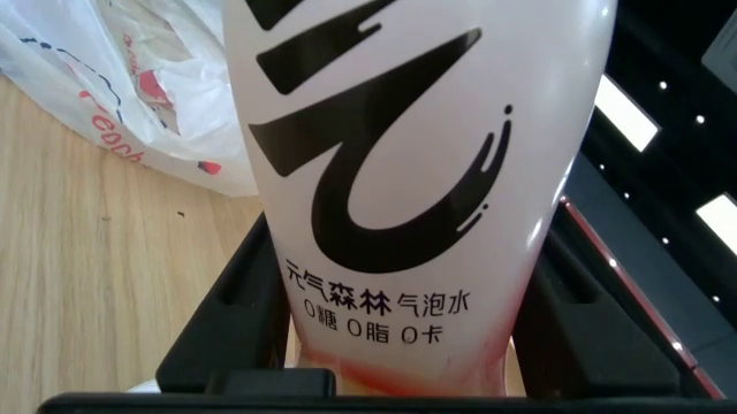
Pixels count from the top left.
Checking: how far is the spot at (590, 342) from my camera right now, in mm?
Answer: Around 69 mm.
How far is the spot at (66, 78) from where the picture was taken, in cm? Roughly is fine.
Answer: Its depth is about 20 cm.
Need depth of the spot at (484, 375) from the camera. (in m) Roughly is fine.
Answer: Roughly 0.09 m.
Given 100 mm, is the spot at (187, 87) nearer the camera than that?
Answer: no
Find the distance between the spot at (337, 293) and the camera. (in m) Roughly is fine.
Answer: The spot at (337, 293) sits about 0.07 m away.
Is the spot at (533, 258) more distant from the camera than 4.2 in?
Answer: no
